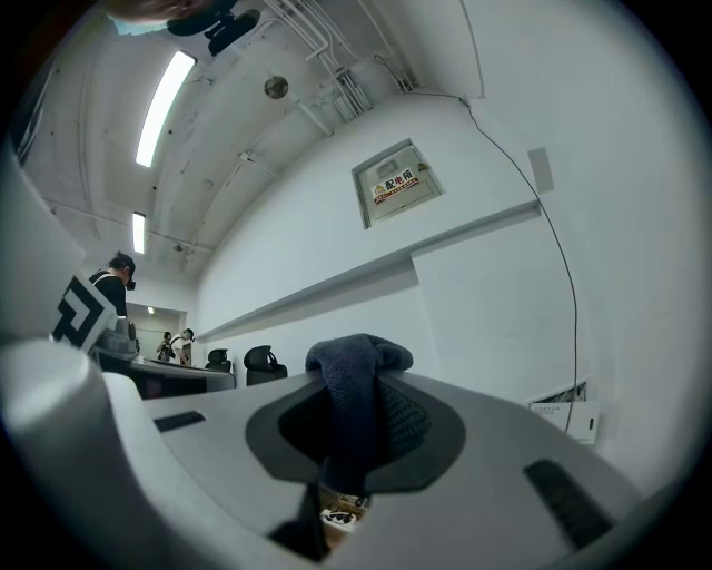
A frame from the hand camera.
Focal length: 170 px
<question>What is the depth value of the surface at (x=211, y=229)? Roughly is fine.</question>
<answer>Depth: 233cm.</answer>
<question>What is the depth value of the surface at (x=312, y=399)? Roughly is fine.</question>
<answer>Depth: 7cm.</answer>
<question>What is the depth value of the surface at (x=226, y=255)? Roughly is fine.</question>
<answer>Depth: 223cm.</answer>
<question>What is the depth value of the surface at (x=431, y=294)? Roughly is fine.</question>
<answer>Depth: 72cm.</answer>
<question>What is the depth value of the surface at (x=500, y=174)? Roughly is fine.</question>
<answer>Depth: 57cm.</answer>
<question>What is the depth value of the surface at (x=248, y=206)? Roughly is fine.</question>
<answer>Depth: 214cm.</answer>
